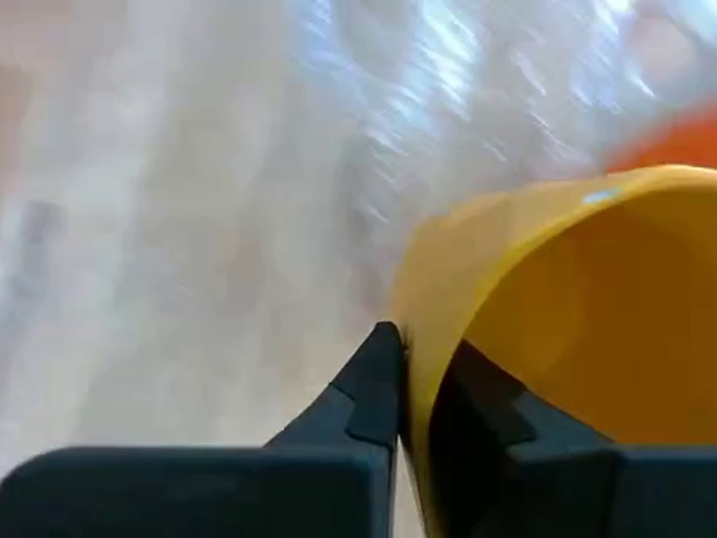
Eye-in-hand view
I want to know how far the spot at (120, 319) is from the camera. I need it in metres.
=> The camera is 0.214 m from the spot at (120, 319).
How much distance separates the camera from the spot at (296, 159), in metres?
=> It's about 0.223 m away.
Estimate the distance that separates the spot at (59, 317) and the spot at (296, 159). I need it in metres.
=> The distance is about 0.124 m.
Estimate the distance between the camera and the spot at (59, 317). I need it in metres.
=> Maybe 0.212 m.
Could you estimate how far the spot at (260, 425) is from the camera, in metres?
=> Around 0.217 m.
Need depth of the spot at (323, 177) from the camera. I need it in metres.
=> Approximately 0.224 m.
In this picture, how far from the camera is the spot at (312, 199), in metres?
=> I'd estimate 0.223 m.
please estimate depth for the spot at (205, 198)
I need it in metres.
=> Maybe 0.219 m.
